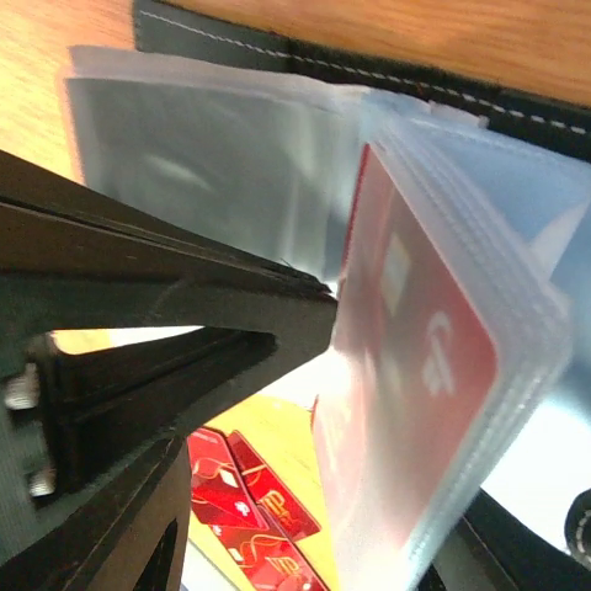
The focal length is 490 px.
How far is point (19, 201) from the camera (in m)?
0.078
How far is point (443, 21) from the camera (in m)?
0.081
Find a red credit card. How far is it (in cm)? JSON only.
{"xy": [269, 489], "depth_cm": 20.9}
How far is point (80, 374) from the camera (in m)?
0.108
